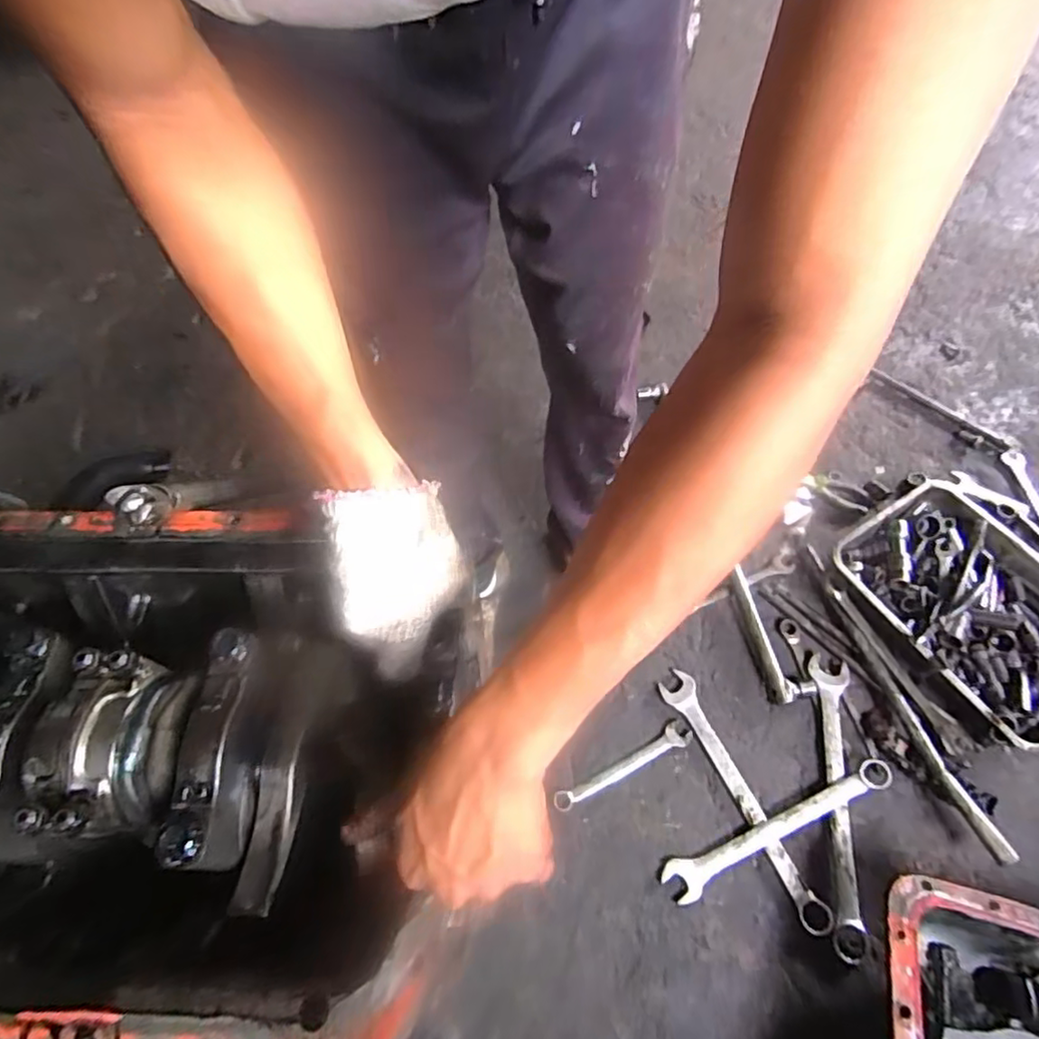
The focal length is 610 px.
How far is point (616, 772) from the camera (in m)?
0.929
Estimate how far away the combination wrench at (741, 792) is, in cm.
89.8
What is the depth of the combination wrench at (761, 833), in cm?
85.6
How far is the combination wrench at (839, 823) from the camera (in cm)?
87.3
